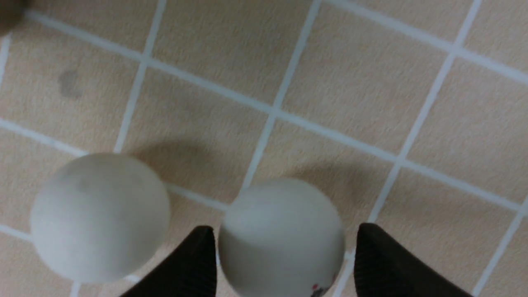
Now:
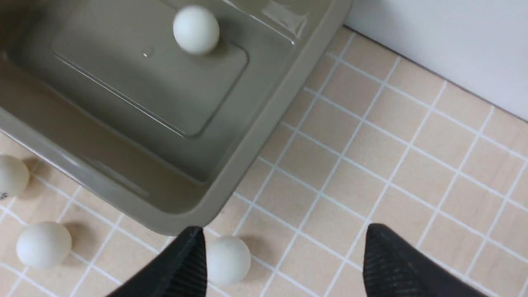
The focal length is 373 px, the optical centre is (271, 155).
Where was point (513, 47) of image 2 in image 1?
out of view
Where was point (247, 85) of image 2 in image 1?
out of view
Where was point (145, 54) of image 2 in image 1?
out of view
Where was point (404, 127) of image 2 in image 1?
out of view
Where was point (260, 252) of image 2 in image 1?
[193, 177]
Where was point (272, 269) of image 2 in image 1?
[228, 209]
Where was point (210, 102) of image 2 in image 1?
out of view
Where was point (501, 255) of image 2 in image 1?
out of view
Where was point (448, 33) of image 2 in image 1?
out of view
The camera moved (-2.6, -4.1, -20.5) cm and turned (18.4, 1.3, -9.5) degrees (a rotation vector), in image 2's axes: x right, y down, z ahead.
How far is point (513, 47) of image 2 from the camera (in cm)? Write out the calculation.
Same point in image 1: out of view, so can't triangulate
Depth by eye ~ 27.0 cm
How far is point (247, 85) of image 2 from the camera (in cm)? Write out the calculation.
Same point in image 1: out of view, so can't triangulate
Depth by eye ~ 34.7 cm
